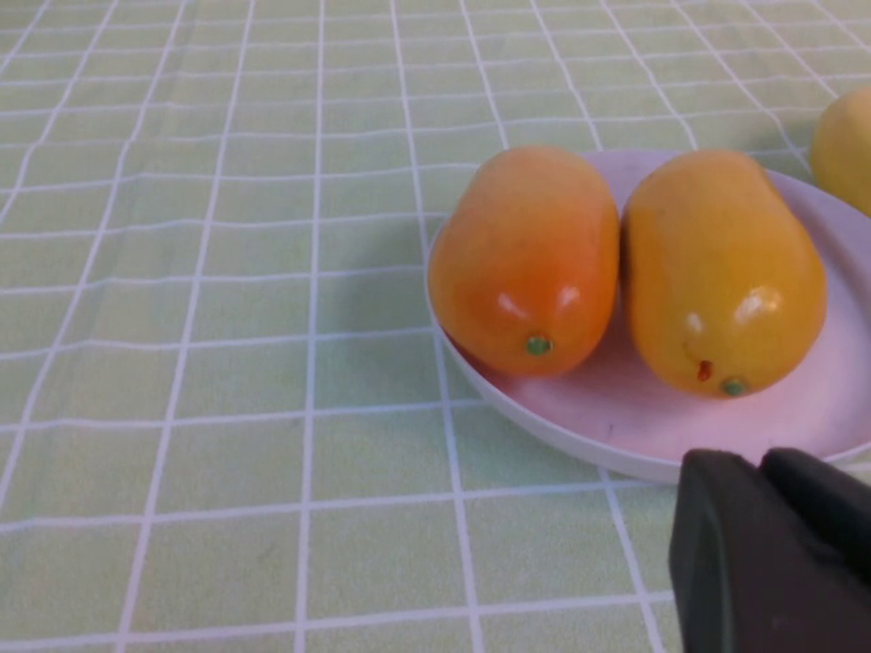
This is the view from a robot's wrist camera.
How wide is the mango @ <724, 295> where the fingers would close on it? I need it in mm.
67
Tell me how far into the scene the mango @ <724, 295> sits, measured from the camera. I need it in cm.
24.8
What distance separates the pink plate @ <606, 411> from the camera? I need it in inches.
11.2
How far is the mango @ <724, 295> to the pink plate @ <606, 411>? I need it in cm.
6.0
